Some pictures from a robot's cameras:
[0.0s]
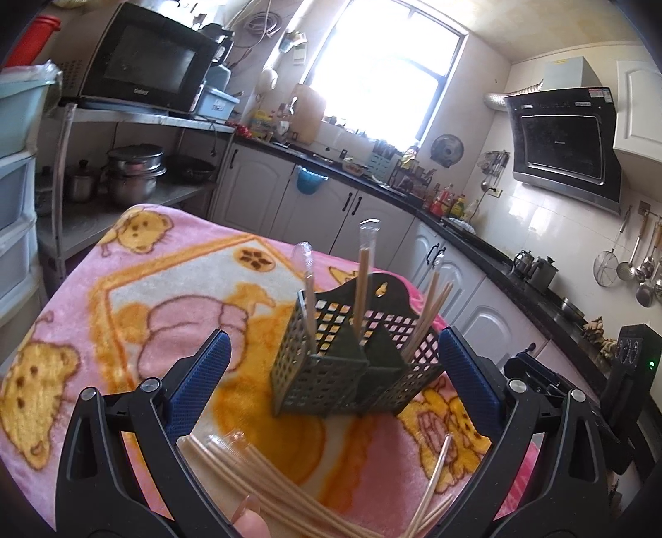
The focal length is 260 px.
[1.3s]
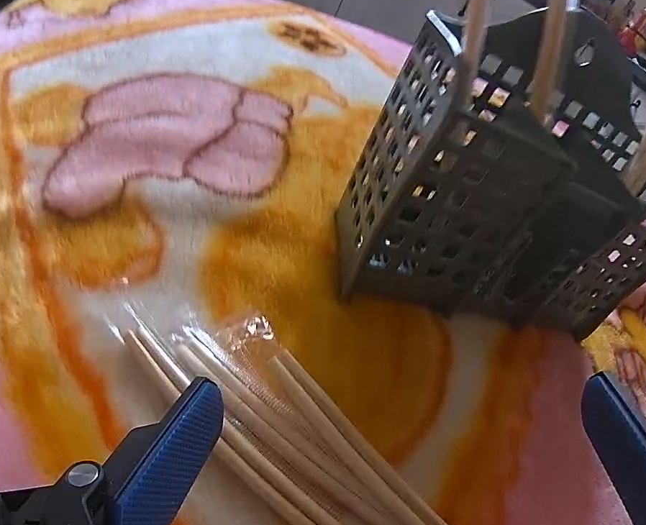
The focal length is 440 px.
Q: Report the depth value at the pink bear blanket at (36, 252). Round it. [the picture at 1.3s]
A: ~16cm
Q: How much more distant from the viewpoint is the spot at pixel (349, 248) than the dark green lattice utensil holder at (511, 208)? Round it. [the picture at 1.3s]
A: ~4cm
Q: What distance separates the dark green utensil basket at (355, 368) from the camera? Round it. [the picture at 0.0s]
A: ~22cm
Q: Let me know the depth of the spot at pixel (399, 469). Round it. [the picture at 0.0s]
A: ~21cm
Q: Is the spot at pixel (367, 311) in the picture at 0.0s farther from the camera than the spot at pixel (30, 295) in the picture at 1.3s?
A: yes
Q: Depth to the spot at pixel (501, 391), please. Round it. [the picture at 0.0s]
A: ~6cm
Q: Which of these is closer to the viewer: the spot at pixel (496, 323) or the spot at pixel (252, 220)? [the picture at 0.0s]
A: the spot at pixel (496, 323)
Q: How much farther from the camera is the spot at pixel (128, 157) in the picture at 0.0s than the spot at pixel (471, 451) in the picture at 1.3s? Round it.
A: 43cm
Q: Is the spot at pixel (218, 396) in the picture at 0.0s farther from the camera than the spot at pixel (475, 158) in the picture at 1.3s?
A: yes
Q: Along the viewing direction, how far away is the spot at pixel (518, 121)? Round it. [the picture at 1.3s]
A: ~19cm
